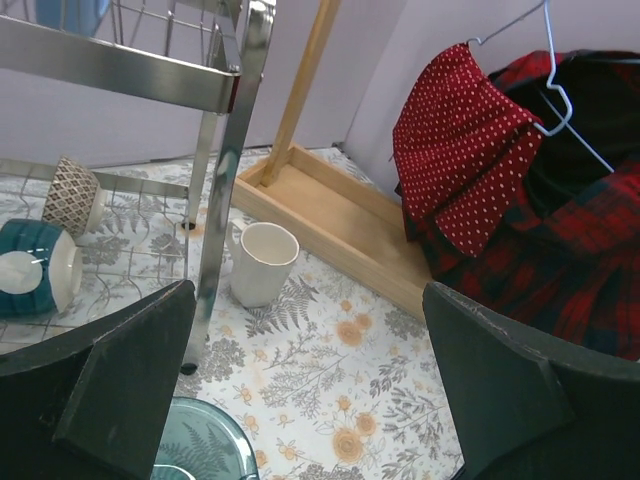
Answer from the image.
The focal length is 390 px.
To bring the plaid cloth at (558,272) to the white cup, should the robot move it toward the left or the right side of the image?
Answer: Left
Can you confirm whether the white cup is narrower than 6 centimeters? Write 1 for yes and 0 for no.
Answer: 0
